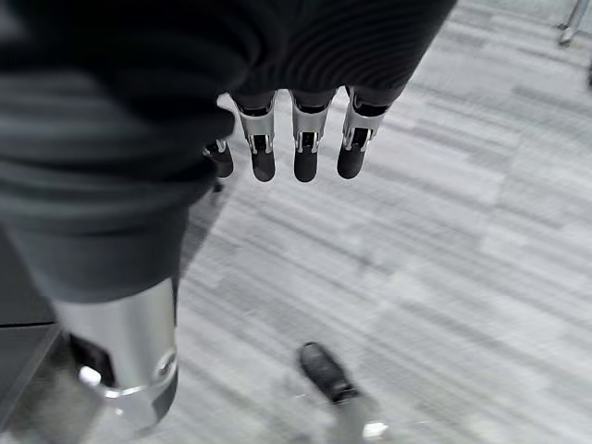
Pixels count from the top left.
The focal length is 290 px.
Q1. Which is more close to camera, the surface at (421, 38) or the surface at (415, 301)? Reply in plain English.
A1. That would be the surface at (421, 38).

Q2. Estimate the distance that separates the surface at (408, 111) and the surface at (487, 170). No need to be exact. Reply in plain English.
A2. ~9 in

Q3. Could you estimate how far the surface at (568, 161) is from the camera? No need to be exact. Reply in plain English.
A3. Approximately 25 in.

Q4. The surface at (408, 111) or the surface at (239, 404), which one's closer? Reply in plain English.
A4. The surface at (239, 404), I think.

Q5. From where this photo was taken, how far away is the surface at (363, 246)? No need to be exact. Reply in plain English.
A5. The camera is 25 in from the surface at (363, 246).

